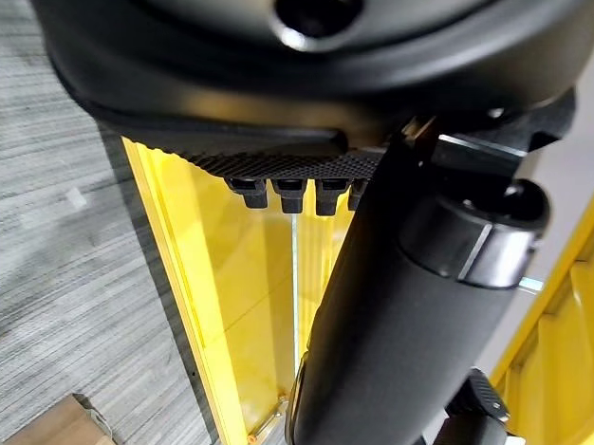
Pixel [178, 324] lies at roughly 93 centimeters from the camera.
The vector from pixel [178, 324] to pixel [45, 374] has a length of 33 centimeters.
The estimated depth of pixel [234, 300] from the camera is 90 centimeters.
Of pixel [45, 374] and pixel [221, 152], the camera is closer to pixel [221, 152].
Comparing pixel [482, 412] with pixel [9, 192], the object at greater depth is pixel [9, 192].
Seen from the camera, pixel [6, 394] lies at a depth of 62 centimeters.
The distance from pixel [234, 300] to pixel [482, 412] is 80 centimeters.
